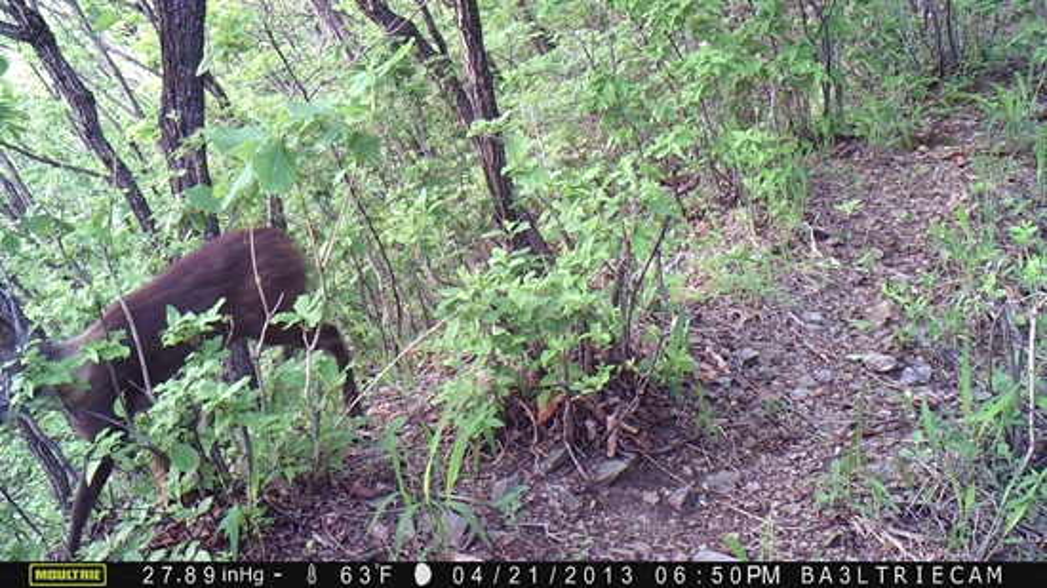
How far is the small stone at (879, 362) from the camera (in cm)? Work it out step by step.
Edges: (859, 359), (898, 366)
Physical size ≈ 18.1 cm
Size in the image = sqrt((898 - 859)^2 + (366 - 359)^2) = 40 px
Focal length ≈ 860 px
Distance = focal length * physical size / size in the image = 860 * 18.1 / 40 = 389.2 cm
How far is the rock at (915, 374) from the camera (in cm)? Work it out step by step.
Edges: (900, 372), (932, 372)
Physical size ≈ 14.3 cm
Size in the image = 932 - 900 = 32 px
Distance = focal length * physical size / size in the image = 860 * 14.3 / 32 = 384.3 cm
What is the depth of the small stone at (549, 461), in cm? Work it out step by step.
Edges: (537, 475), (566, 447)
Physical size ≈ 15.9 cm
Size in the image = sqrt((566 - 537)^2 + (475 - 447)^2) = 40 px
Distance = focal length * physical size / size in the image = 860 * 15.9 / 40 = 341.9 cm
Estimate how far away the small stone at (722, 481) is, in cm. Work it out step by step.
Edges: (703, 481), (740, 481)
Physical size ≈ 14.3 cm
Size in the image = 740 - 703 = 37 px
Distance = focal length * physical size / size in the image = 860 * 14.3 / 37 = 332.4 cm
